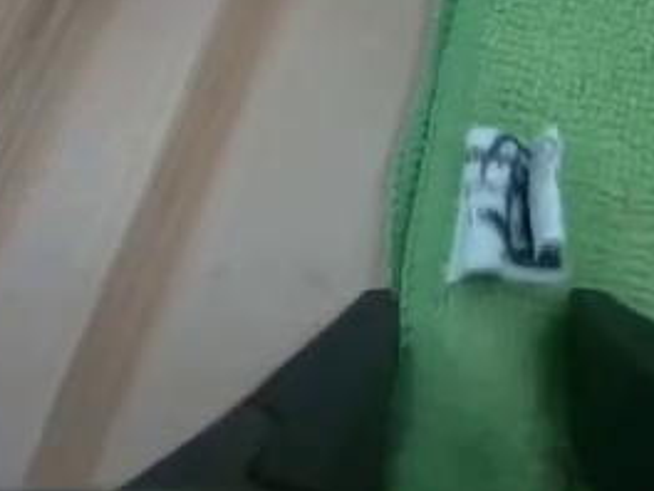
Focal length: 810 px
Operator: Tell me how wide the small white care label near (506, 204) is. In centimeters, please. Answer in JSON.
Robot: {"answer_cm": 1.4}
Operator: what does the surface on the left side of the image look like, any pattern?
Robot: It has pale wood-look boards with darker brown diagonal bands.
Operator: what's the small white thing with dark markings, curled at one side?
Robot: It looks like a fabric tag or label attached to the cloth.
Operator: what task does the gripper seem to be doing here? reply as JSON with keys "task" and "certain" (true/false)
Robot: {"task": "handling or picking up a green cloth", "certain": false}
